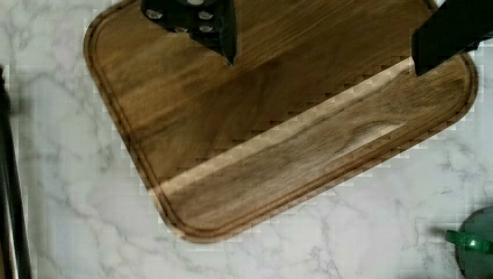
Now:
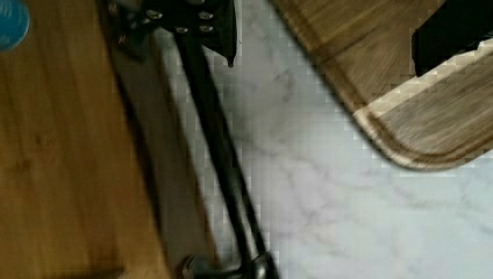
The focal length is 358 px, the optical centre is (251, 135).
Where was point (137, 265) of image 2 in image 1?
out of view
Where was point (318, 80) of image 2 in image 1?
[130, 158]
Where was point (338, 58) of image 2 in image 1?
[144, 143]
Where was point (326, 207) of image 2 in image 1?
[122, 264]
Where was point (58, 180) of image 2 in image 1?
out of view
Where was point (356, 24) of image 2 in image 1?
[161, 117]
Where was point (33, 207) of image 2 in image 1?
out of view
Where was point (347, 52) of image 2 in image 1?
[151, 139]
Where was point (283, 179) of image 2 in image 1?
[91, 238]
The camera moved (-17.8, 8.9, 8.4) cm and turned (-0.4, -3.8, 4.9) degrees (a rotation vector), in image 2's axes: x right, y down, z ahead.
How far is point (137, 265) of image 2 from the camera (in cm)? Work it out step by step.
In image 1: out of view, so can't triangulate
Depth by eye ≈ 22.8 cm
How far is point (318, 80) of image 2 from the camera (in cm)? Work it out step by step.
In image 1: (130, 158)
Lens distortion: small
Corrected for the turn = (130, 158) rotated by (0.4, 3.8, -4.9) degrees = (158, 164)
Shift in x = 158 - 318 = -160 px
Pixels from centre = 158 - 251 = -93 px
Depth = (focal length · move right - pixels from centre · move ahead) / shift = (358 · (-17.8) - (-93) · 8.4) / (-160) = (-6372.4 - (-781.2)) / (-160) = -5591.2 / (-160) = 34.9 cm
